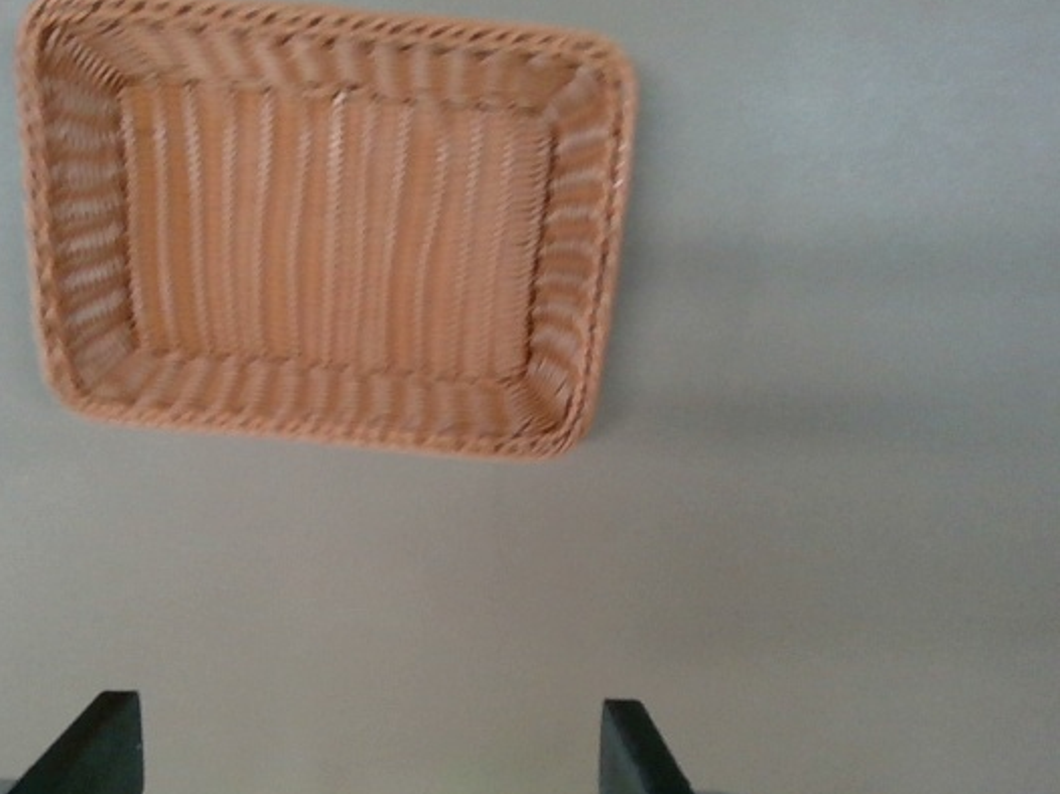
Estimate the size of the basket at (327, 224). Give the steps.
Physical size ≈ 34.3 cm
Edges: (29, 197), (617, 250)
Size in pixels = √((617 - 29)² + (250 - 197)²) = 590 px
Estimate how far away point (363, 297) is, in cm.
52.0
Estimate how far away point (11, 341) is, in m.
0.539
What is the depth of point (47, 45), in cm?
42.8
